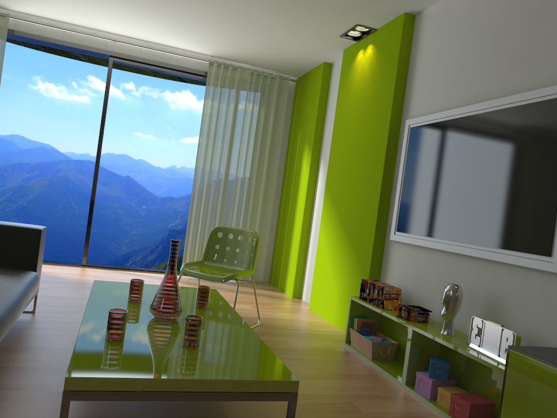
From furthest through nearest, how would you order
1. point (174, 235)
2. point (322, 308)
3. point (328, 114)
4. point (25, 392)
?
point (174, 235), point (328, 114), point (322, 308), point (25, 392)

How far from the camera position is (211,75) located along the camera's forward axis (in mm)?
5737

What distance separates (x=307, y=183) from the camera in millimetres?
5342

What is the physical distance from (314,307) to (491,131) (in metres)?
2.54

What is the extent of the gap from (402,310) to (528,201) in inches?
41.0

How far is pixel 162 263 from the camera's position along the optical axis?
11780mm

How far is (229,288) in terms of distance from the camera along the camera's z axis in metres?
5.40

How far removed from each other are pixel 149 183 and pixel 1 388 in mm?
9773

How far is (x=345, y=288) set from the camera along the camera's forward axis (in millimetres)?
4178

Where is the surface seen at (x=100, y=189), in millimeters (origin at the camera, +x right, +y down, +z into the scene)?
(-4170, -453, 11326)

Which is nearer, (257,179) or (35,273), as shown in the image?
(35,273)

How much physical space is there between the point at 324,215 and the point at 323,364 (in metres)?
1.92

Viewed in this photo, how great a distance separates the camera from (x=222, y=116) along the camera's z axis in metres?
5.78

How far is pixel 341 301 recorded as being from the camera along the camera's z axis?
4.20 meters

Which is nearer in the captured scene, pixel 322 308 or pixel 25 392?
pixel 25 392

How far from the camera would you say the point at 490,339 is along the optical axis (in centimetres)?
243

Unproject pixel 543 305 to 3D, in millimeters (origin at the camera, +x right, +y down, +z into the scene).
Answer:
(1308, 476, 2379)

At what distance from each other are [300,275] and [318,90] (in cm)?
207

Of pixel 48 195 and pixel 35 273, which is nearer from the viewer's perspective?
pixel 35 273

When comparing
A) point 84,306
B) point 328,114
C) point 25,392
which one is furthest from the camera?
point 328,114

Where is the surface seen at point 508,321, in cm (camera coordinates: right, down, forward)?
(123, 60, 257)

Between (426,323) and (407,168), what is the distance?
117 centimetres

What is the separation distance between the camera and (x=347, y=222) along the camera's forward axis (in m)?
4.29
